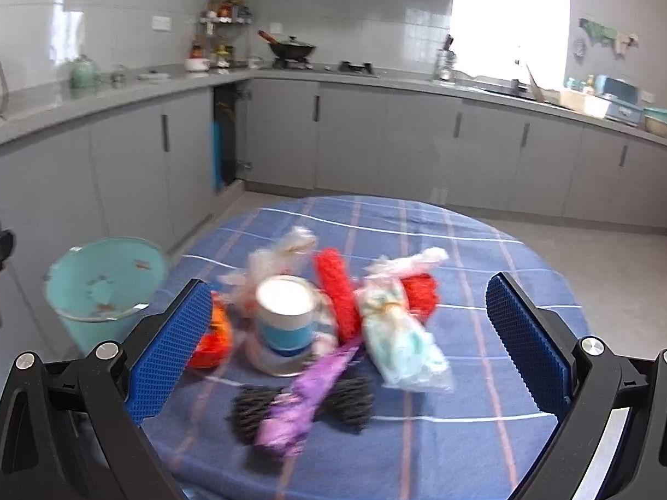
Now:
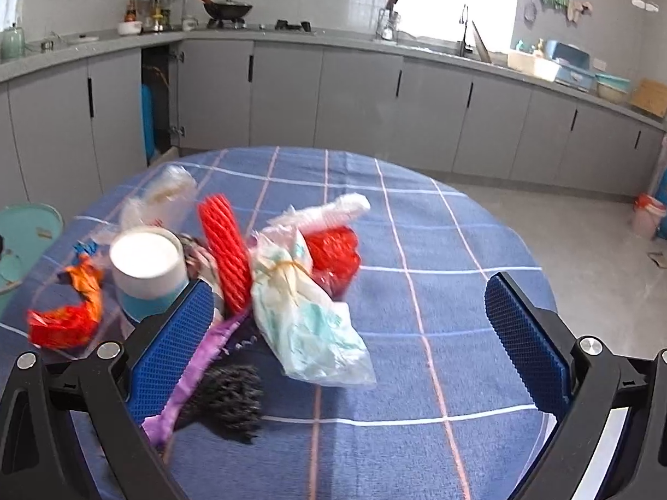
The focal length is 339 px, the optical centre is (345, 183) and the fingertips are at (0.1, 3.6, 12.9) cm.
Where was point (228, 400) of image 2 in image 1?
[351, 402]
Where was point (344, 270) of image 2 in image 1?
[426, 307]
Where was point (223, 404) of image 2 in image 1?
[346, 405]
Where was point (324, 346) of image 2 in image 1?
[423, 362]
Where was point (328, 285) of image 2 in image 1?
[417, 319]
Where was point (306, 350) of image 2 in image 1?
[411, 364]
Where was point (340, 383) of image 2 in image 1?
[431, 388]
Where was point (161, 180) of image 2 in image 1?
[290, 238]
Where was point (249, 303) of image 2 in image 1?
[361, 332]
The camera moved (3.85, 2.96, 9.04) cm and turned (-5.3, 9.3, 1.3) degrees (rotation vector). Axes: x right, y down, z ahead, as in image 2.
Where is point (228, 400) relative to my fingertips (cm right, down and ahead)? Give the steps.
Match in image 1: (351, 402)
Lens distortion: too large to triangulate
Depth: about 16.2 cm
Right of the camera: about -6.9 cm
Down from the camera: about 12.9 cm
From the fingertips = (right, down, depth) - fingertips = (-6.9, 12.9, 16.2) - (0.1, 3.6, 12.9) = (-7.0, 9.3, 3.3) cm
Would closing now pinch that exact spot? no
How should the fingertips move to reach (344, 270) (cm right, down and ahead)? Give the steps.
Match in image 1: (426, 307)
Lens distortion: too large to triangulate
Depth: about 30.6 cm
Right of the camera = (x - centre x) * depth / focal length = (344 - 345) * 30.6 / 339 = -0.1 cm
Down from the camera = (y - centre y) * depth / focal length = (270 - 183) * 30.6 / 339 = 7.9 cm
From the fingertips = (right, down, depth) - fingertips = (-0.1, 7.9, 30.6) - (0.1, 3.6, 12.9) = (-0.2, 4.3, 17.7) cm
Would closing now pinch that exact spot? no
